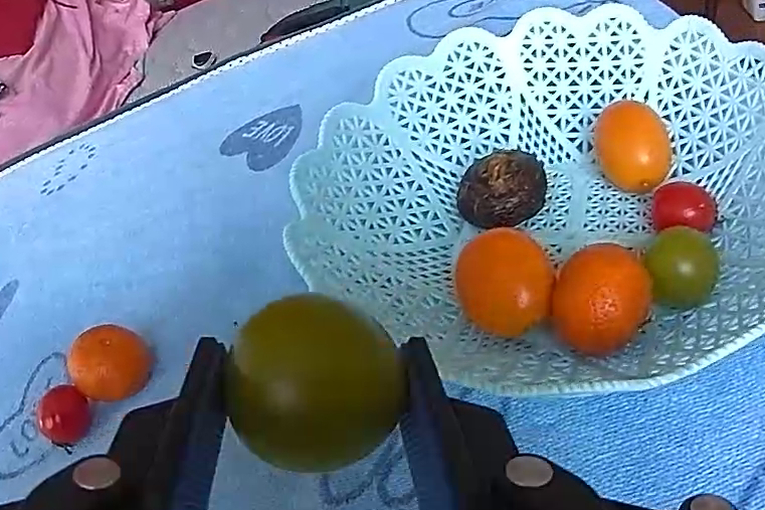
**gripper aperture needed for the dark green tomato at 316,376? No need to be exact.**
3 cm.

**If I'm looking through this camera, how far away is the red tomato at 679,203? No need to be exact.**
21 cm.

